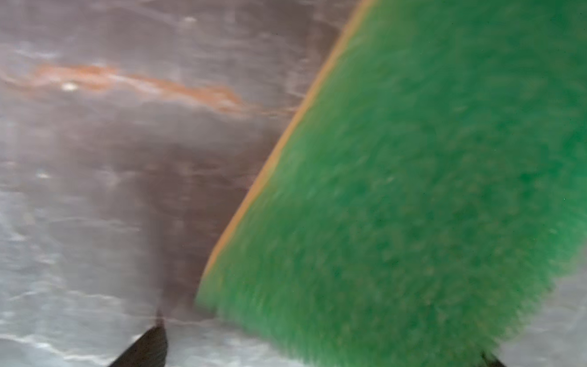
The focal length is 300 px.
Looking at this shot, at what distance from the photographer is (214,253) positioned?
0.299ft

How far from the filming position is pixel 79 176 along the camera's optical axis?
0.282ft

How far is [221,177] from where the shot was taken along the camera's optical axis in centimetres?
8.4

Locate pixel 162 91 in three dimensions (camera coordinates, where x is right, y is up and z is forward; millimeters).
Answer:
(-34, 23, 78)

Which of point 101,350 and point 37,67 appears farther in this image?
point 101,350

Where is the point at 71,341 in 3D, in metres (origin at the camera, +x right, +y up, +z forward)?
(-0.073, -0.048, 0.103)

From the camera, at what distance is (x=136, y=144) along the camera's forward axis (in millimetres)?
83

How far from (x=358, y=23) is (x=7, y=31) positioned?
8.7 centimetres

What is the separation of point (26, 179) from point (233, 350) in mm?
77

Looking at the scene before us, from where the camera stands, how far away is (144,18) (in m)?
0.073

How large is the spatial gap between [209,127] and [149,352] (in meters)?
0.062

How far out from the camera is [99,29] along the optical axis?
0.075 m

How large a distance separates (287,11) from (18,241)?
10.0 centimetres

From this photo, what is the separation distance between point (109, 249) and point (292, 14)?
0.266ft

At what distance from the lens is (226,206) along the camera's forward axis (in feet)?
0.284

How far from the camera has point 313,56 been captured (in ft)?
0.243

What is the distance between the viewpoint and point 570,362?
97mm

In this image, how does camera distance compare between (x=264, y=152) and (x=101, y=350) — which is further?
(x=101, y=350)

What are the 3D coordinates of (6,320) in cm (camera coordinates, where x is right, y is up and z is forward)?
(-9.2, -4.1, 10.1)

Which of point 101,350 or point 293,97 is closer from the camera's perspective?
point 293,97

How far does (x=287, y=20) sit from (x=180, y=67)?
29 mm
